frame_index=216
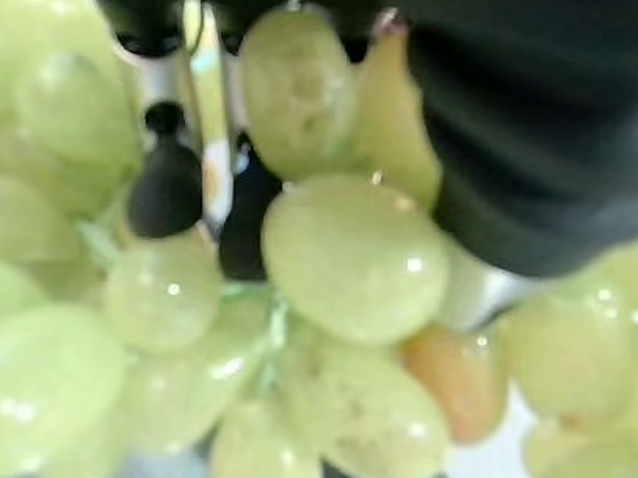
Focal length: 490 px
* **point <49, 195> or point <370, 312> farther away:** point <49, 195>
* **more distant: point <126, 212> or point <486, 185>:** point <126, 212>
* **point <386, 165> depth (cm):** 8
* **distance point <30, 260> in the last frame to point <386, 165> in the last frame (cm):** 7
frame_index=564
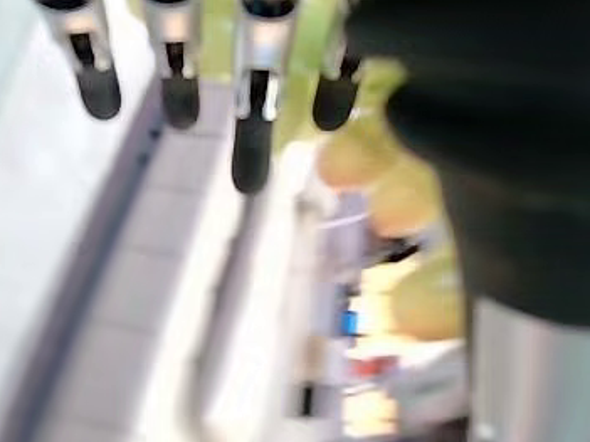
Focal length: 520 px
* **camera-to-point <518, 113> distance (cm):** 8
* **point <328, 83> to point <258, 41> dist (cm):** 6
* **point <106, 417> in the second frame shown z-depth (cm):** 132
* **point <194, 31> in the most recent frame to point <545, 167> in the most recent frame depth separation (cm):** 9
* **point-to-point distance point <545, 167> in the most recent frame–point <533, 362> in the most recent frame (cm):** 4
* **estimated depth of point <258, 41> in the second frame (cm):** 14
